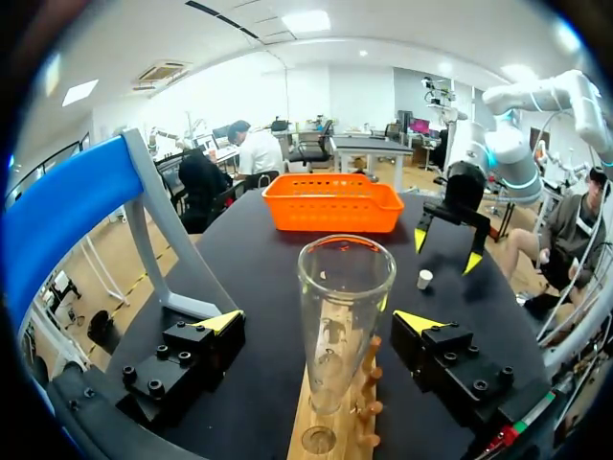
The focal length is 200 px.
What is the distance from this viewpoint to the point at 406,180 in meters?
3.175

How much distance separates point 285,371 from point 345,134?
141.29 inches

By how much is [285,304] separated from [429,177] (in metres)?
4.076

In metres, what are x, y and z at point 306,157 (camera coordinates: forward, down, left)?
(2.361, -1.008, 0.113)

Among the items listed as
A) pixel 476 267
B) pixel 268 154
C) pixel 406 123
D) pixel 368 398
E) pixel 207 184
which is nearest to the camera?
pixel 368 398

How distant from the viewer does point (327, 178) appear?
0.507 metres

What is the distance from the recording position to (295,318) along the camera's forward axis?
0.267 meters

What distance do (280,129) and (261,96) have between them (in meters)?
2.559

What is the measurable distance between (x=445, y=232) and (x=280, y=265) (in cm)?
38.7

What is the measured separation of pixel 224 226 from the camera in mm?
488

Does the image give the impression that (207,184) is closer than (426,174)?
Yes

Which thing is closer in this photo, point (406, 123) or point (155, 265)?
point (155, 265)

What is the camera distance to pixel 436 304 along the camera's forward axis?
26.3cm

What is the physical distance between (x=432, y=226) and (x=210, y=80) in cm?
571.6

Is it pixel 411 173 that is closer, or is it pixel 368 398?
pixel 368 398

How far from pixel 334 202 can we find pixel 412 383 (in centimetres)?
32.9

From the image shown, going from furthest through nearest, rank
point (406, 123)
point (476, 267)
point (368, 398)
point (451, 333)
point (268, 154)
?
point (406, 123), point (268, 154), point (476, 267), point (368, 398), point (451, 333)

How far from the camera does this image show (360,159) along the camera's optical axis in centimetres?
346.4

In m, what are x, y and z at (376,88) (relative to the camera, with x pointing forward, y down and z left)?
(3.767, -3.657, -1.468)

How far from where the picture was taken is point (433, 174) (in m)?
3.610

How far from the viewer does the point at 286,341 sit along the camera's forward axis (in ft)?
0.773

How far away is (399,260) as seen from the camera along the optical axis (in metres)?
0.353

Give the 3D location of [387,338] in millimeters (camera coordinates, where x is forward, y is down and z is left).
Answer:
(229, 128, -92)
